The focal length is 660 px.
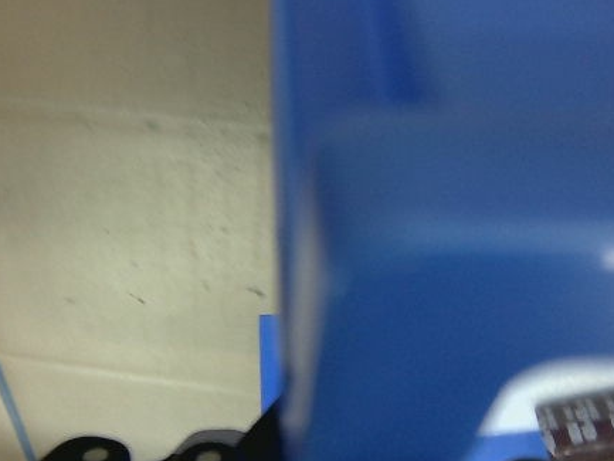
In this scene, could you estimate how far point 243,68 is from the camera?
1.023 feet

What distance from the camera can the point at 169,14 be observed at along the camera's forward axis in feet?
0.970

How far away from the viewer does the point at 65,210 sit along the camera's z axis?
1.255ft

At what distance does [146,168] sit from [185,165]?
22 mm

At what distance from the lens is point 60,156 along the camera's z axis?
1.166 feet

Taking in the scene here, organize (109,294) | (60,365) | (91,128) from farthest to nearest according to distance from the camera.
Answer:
(60,365)
(109,294)
(91,128)

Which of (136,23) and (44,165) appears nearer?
(136,23)

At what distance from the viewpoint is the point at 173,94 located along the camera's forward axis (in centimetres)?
32.4

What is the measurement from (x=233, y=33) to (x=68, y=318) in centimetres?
25.2

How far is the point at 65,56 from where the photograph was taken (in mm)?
313

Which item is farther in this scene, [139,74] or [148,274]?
[148,274]

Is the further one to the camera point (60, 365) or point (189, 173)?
point (60, 365)

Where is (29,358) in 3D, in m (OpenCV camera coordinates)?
(-0.209, 0.096, 0.487)

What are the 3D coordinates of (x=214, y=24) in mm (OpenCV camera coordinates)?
(-43, -96, 298)

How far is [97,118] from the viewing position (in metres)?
0.337

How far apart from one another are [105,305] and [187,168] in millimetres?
140

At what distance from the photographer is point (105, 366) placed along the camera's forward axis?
0.488 m

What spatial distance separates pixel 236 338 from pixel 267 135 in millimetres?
172

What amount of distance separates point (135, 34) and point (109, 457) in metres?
0.238

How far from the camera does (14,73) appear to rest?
321 millimetres

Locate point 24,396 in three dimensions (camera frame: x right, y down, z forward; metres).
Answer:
(-0.228, 0.134, 0.525)

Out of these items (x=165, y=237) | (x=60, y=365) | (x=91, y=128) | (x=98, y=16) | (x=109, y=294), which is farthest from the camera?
(x=60, y=365)

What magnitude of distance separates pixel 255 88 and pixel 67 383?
31.2 centimetres
